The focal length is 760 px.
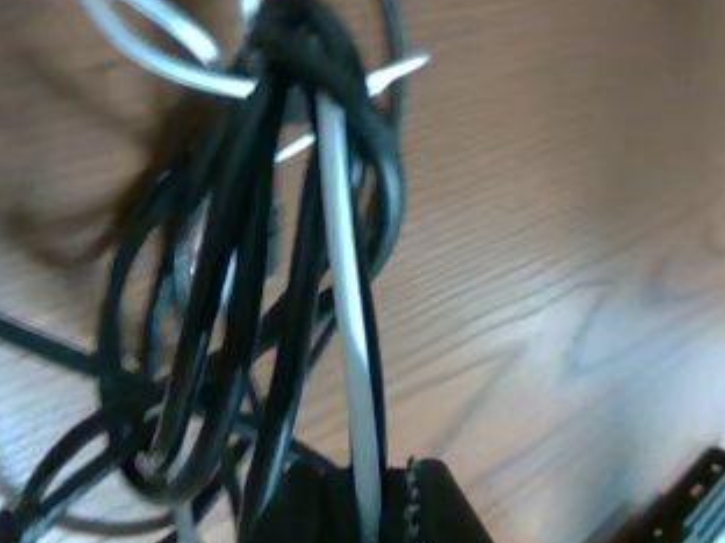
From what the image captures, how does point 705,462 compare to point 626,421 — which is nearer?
point 626,421

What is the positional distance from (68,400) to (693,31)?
1.306 ft

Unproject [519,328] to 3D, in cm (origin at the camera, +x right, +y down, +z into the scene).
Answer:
(7.7, 2.8, 37.3)

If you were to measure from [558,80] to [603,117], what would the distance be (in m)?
0.049

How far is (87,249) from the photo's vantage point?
20.9 centimetres

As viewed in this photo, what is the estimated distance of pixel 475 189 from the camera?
324 mm

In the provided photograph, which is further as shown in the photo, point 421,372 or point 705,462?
point 705,462

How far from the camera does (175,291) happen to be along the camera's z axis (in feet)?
0.729

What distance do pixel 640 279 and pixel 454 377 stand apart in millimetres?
176

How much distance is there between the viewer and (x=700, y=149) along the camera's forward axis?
47.6 cm

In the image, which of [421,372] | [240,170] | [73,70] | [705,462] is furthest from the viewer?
[705,462]

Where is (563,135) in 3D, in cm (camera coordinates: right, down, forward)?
(9.7, -6.6, 36.3)

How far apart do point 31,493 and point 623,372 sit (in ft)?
1.177

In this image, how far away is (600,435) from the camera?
1.519ft

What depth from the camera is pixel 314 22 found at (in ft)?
0.340

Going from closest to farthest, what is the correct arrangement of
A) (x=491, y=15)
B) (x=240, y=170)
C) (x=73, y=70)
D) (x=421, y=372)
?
(x=240, y=170) < (x=73, y=70) < (x=491, y=15) < (x=421, y=372)

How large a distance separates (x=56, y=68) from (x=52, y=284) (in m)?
0.057

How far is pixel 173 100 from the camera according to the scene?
0.710ft

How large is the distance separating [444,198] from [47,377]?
0.553 ft

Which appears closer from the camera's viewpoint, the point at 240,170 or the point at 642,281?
the point at 240,170

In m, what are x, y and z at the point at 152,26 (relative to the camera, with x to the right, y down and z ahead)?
(-0.058, -0.068, 0.207)

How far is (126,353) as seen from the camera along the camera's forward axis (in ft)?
0.735

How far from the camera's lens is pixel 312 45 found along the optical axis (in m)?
0.101
